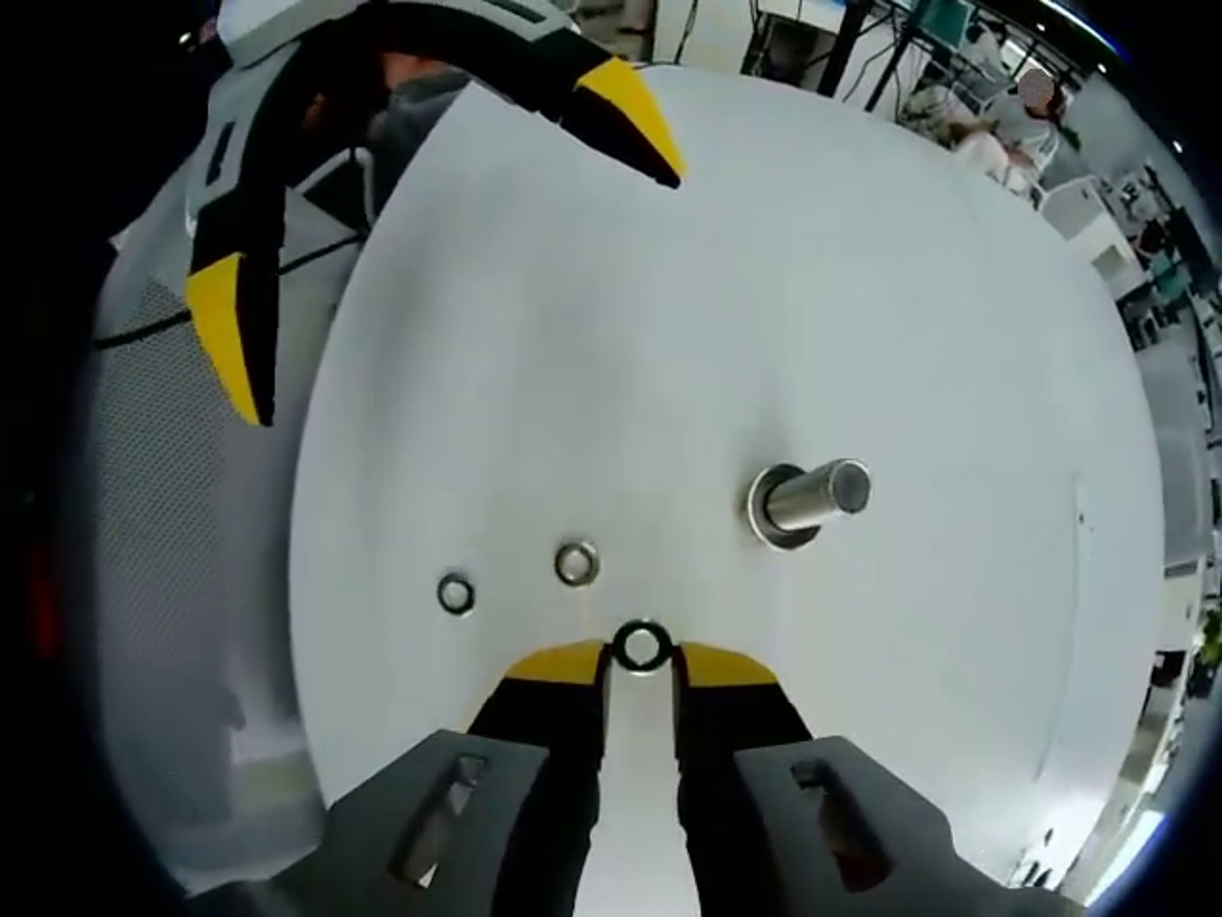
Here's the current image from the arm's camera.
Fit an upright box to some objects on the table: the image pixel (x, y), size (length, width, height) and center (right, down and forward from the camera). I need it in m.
- metal peg with base: [787, 507]; [0.034, 0.026, 0.065]; [0.068, 0.017, 0.138] m

